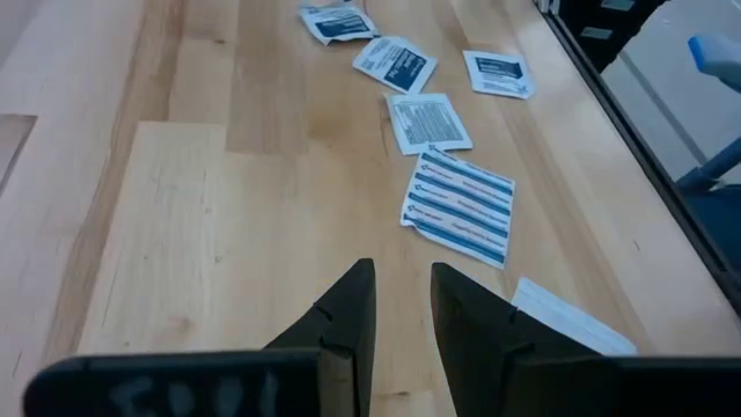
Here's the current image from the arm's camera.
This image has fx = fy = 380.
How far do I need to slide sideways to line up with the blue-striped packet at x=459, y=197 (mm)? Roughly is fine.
Right: 37 mm.

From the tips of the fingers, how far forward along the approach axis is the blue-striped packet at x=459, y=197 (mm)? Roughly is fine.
Around 104 mm.

